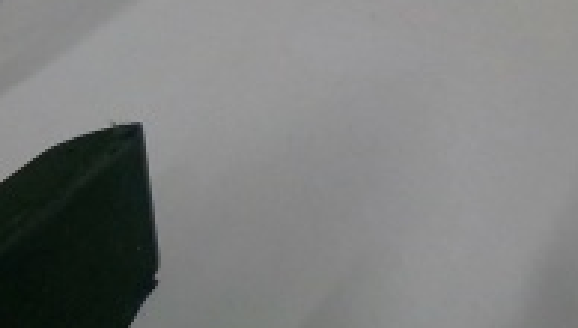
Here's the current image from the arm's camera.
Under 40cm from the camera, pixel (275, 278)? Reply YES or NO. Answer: YES
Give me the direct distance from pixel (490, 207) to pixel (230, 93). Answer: 7.3cm
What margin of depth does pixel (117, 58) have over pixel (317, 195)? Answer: 2.6cm
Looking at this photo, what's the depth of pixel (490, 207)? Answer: 15.2cm
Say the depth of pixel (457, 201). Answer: 15.4cm
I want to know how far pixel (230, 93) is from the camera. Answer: 17.4cm
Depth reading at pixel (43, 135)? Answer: 16.7cm
